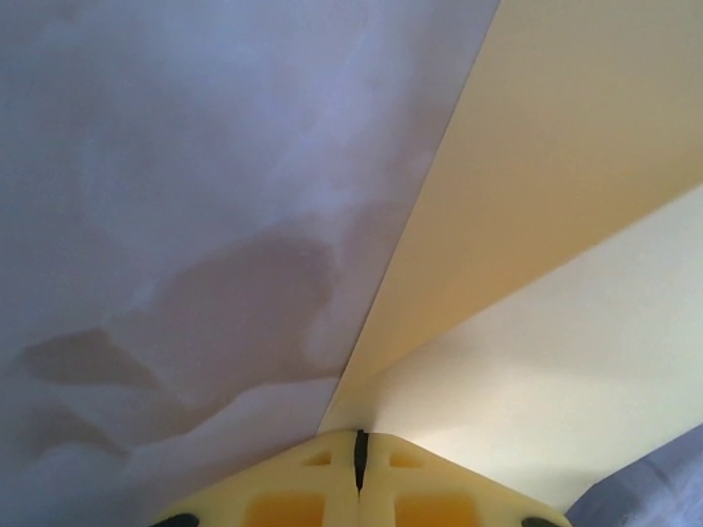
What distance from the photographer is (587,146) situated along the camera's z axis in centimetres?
8.2

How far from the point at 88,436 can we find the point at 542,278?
0.074 meters

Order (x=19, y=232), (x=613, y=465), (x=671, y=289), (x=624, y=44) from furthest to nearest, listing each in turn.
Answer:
(x=613, y=465)
(x=671, y=289)
(x=624, y=44)
(x=19, y=232)

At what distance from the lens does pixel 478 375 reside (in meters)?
0.098

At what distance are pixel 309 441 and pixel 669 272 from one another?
0.081 meters

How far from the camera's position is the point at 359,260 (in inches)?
2.99

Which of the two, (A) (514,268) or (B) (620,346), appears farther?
(B) (620,346)

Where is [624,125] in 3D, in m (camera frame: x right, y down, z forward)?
(0.044, -0.022, 0.084)

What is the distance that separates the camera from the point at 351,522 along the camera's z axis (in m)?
0.062

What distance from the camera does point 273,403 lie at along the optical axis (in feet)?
0.258

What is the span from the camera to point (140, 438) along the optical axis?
6.9 centimetres

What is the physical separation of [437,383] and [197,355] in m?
0.045

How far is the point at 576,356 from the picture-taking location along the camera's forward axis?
110 millimetres

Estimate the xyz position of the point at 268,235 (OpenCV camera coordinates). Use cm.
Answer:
(-1.1, -0.4, 6.6)

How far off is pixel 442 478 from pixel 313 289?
0.107ft

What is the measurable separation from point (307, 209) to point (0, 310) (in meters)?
0.036

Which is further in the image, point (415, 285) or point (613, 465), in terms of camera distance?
point (613, 465)

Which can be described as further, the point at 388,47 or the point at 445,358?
the point at 445,358

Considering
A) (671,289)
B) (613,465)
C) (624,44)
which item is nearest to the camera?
(624,44)

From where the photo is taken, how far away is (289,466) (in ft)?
0.253

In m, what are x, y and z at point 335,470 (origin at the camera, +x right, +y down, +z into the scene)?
(-0.002, 0.030, 0.075)

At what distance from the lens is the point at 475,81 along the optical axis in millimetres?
73

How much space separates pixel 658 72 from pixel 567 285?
1.50 inches
